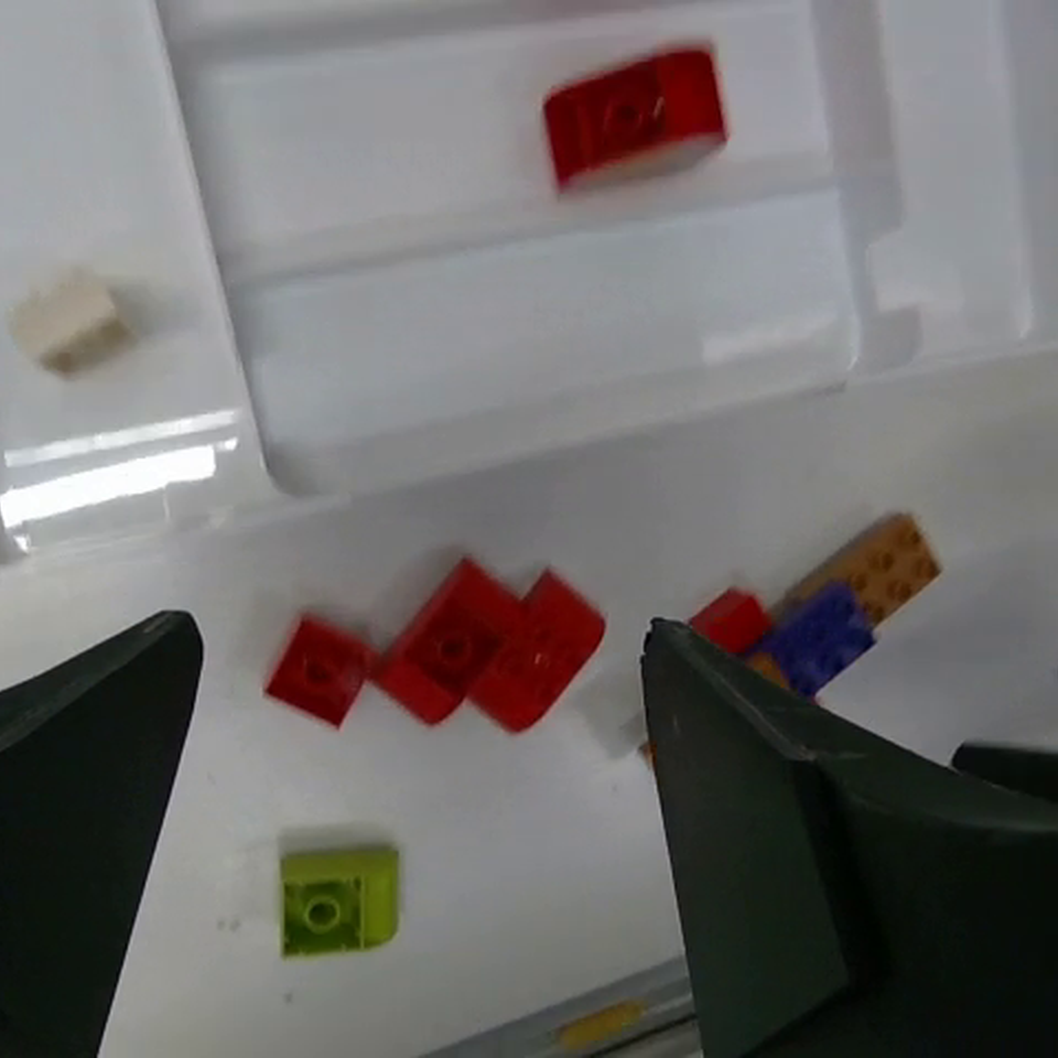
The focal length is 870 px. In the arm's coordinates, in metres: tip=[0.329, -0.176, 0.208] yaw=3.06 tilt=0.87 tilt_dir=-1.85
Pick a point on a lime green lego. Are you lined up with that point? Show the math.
Lime green lego: pixel (340, 893)
Going straight down, the gripper lands at: (316, 563)
Offset right in the picture ~ 0.008 m
Offset up in the picture ~ -0.126 m
Picture right, in the arm's axes = (cos(yaw), sin(yaw)) = (cos(3.06), sin(3.06)) = (-0.997, 0.082)
Picture up, in the arm's axes = (-sin(yaw), cos(yaw)) = (-0.082, -0.997)
Move = offset right * picture right + offset up * picture up = 0.008 * (-0.997, 0.082) + (-0.126) * (-0.082, -0.997) = (0.002, 0.126) m
Target = tip + move = (0.329, -0.176) + (0.002, 0.126) = (0.331, -0.050) m
Distance to move = sqrt(0.002**2 + 0.126**2) = 0.126 m
Lined up (within 0.02 m)? 0.126 >= 0.02, so no
